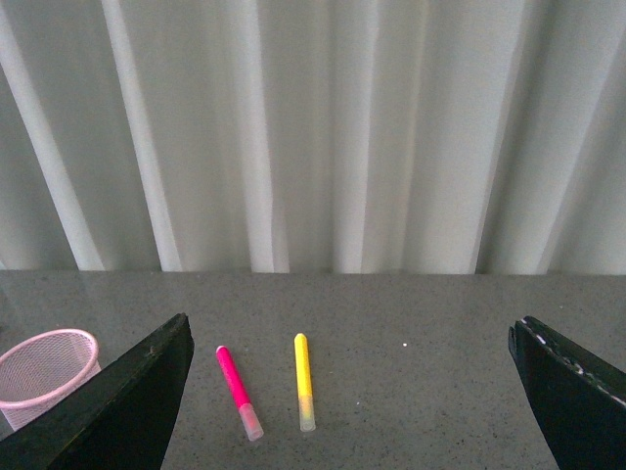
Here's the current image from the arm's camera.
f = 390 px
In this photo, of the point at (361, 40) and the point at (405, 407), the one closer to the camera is the point at (405, 407).
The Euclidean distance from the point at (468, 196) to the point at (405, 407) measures 13.0 inches.
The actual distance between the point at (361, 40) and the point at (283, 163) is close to 7.5 inches.
